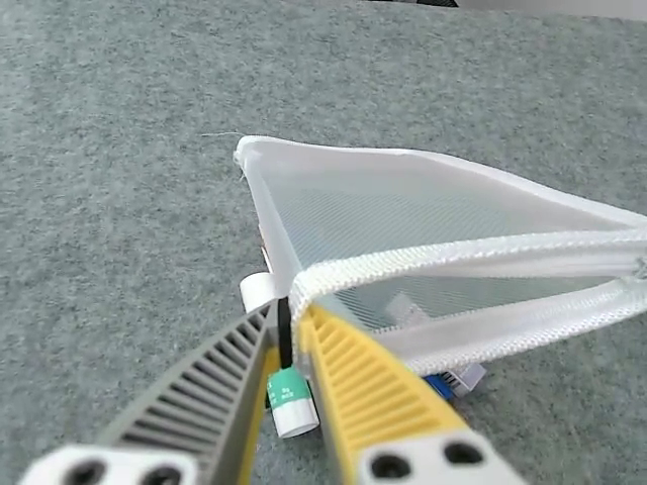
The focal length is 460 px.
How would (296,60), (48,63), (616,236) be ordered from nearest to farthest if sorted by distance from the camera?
1. (616,236)
2. (48,63)
3. (296,60)

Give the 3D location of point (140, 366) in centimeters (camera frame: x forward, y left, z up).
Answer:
(23.0, 8.6, -6.4)

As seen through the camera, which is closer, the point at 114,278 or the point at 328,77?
the point at 114,278

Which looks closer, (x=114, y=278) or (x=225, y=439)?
(x=225, y=439)

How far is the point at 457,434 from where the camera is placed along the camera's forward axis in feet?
0.26

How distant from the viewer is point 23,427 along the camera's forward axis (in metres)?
0.21

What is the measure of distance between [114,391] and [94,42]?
0.27m

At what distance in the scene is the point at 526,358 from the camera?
10.60 inches

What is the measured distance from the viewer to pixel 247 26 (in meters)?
0.40

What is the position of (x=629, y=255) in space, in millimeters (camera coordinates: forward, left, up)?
(144, -99, -5)

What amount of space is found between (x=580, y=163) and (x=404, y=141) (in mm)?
148

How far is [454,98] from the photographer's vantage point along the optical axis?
15.52 inches

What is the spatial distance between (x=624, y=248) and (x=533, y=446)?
0.15 meters

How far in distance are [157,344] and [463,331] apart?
0.16 meters

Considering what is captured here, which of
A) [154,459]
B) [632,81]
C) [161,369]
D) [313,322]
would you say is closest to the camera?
[154,459]

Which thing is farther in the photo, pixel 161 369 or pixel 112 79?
pixel 112 79

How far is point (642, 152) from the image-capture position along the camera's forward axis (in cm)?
39.5

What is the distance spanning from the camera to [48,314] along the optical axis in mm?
237

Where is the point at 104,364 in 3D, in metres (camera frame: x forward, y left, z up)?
(0.228, 0.103, -0.062)

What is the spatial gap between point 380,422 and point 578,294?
0.320 feet

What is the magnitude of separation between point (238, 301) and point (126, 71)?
20.7cm

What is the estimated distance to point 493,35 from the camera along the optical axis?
0.46 metres

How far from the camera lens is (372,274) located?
0.411ft
